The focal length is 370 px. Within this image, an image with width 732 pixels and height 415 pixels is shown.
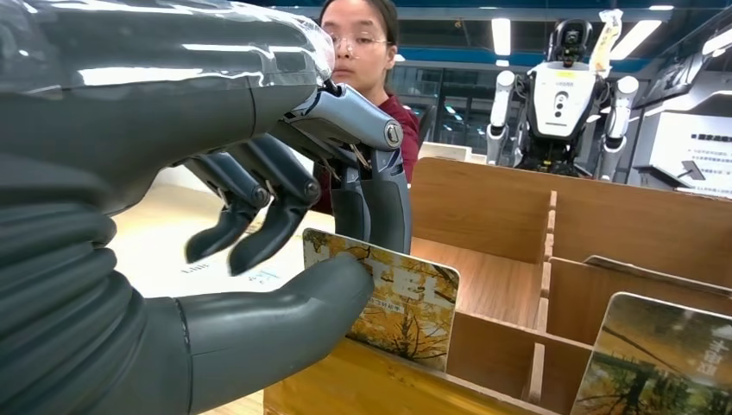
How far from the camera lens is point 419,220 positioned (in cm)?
27.3
